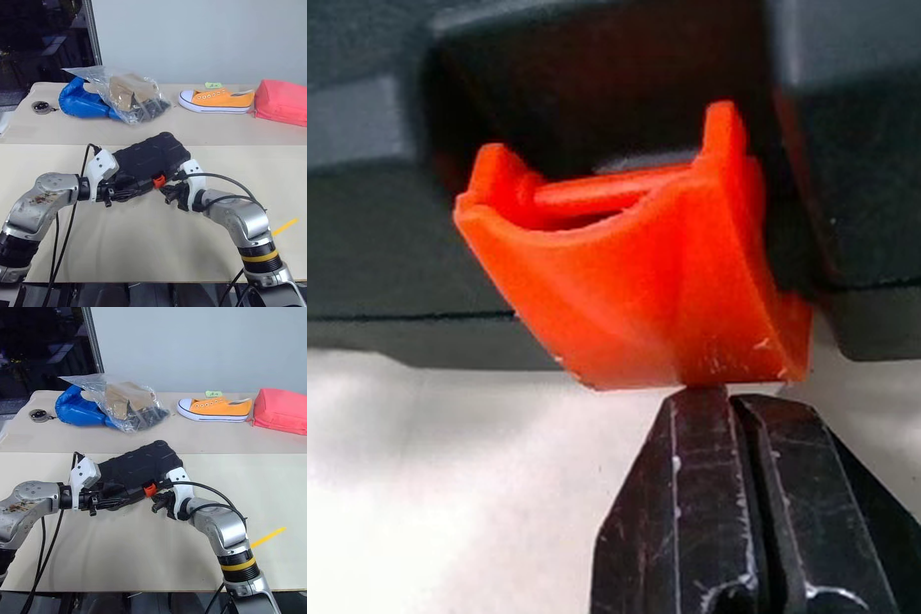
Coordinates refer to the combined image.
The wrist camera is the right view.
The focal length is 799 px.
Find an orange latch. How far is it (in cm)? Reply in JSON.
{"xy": [638, 269], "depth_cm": 7.7}
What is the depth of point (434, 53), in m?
0.071
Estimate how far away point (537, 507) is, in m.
0.121
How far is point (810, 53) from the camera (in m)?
0.059
